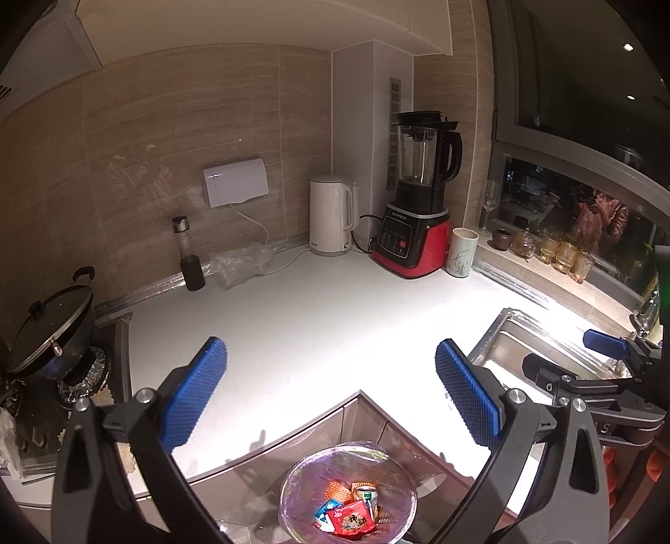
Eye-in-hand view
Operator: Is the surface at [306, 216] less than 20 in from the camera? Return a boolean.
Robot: False
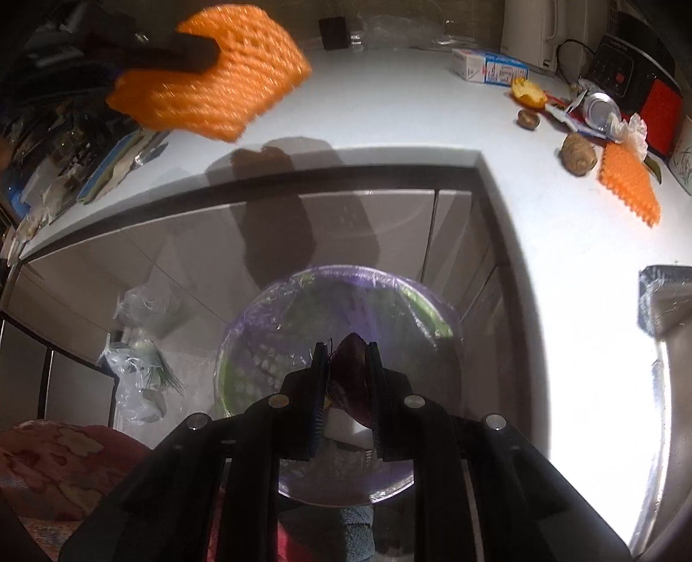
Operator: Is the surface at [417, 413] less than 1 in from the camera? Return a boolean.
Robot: False
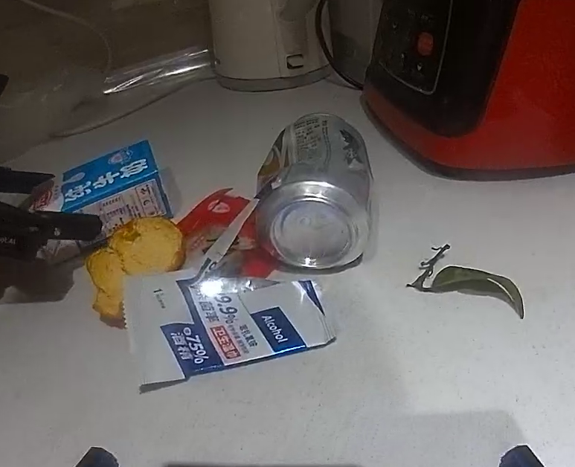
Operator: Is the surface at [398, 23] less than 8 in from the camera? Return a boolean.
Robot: False
